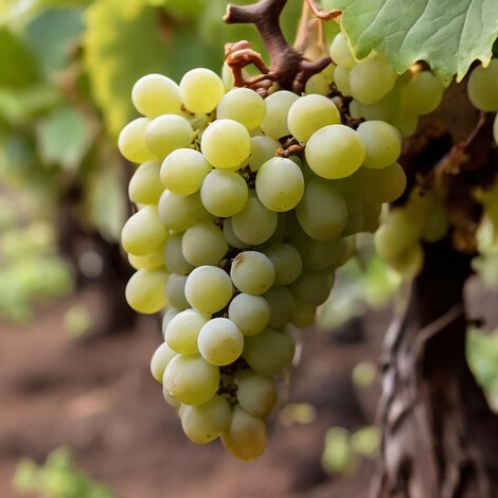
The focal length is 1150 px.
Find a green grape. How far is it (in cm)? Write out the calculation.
Location: (335, 152)
Opposite edges: (305, 156), (363, 146)
Apparent size = sqrt((363 - 305)^2 + (156 - 146)^2) = 59 px
True size: about 2.2 cm
Depth = focal length * true size / apparent size = 1150 * 2.2 / 59 = 42.9 cm
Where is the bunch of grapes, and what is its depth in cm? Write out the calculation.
Location: (246, 231)
Opposite edges: (192, 438), (344, 37)
Apparent size = sqrt((344 - 192)^2 + (438 - 37)^2) = 429 px
True size: about 16.3 cm
Depth = focal length * true size / apparent size = 1150 * 16.3 / 429 = 43.7 cm
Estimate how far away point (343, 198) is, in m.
0.444
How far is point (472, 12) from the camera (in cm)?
42.3
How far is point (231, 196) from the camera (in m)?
0.424
